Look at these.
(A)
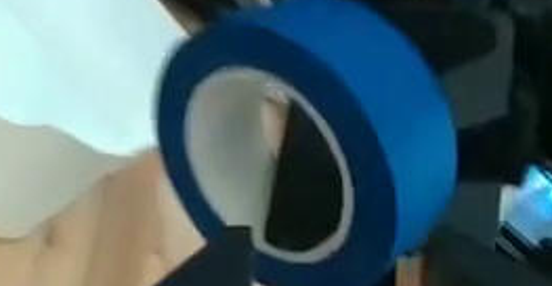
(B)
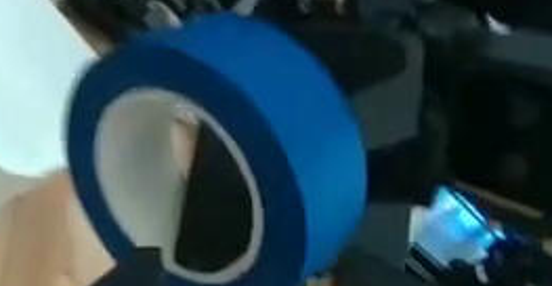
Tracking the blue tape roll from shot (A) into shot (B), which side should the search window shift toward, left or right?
left
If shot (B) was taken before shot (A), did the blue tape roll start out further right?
no
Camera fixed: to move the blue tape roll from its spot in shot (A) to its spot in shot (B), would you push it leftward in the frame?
yes
